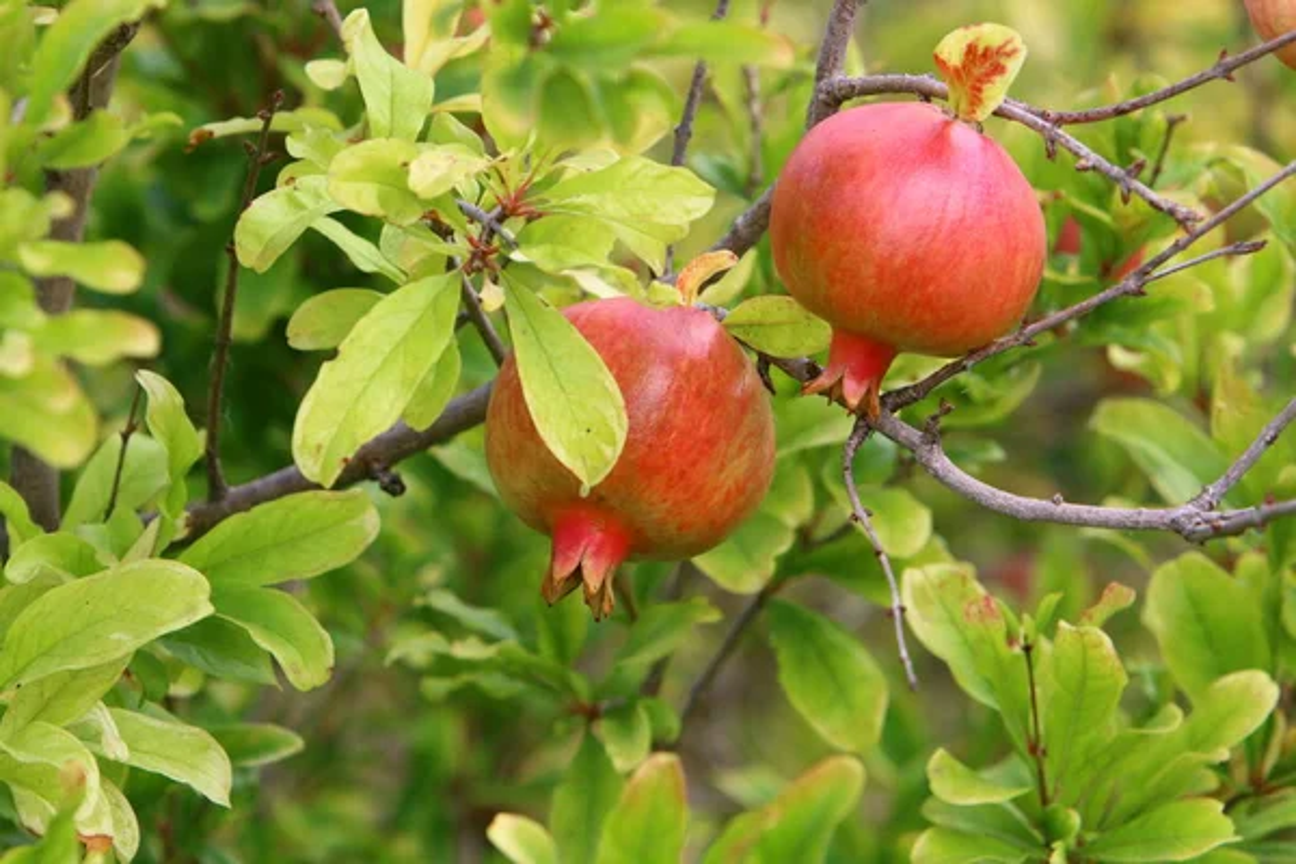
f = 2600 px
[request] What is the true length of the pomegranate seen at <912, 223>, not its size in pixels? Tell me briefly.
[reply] Around 103mm long.
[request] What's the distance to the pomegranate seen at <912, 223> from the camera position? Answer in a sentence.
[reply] The pomegranate seen at <912, 223> sits about 649mm away.
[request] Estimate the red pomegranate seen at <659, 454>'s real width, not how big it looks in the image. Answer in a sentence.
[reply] I'd estimate 83mm.
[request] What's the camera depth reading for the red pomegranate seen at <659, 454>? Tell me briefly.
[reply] Depth: 675mm.
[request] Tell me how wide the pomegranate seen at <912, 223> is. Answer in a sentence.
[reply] It measures about 70mm.
